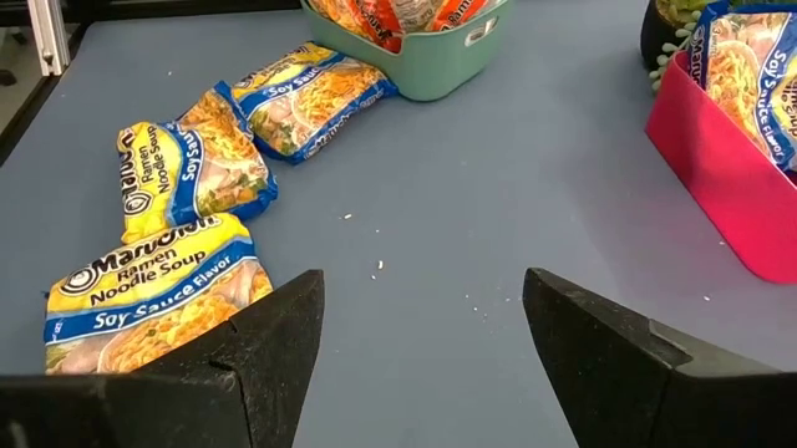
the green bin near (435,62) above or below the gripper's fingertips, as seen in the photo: above
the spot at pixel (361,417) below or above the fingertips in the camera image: below
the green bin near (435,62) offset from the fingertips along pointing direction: 28 cm
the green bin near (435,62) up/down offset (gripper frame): 6 cm up
